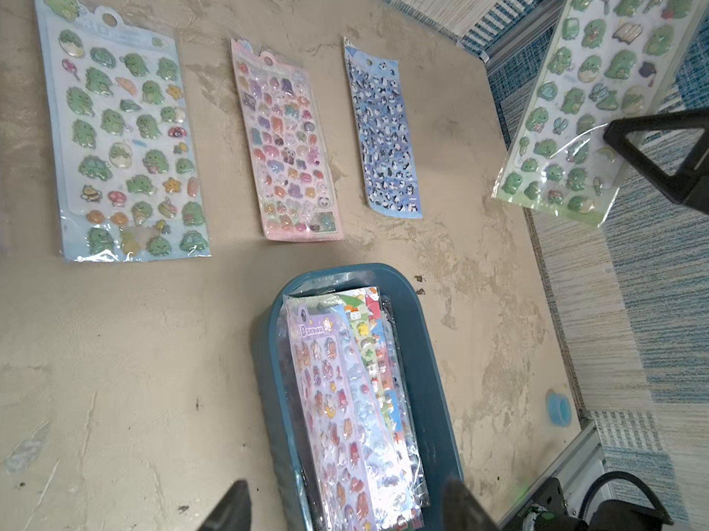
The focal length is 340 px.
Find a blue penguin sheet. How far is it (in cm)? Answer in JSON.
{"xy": [373, 73], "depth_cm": 45.9}
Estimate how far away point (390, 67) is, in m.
0.487
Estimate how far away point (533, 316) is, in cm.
60.4
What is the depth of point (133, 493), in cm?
22.6
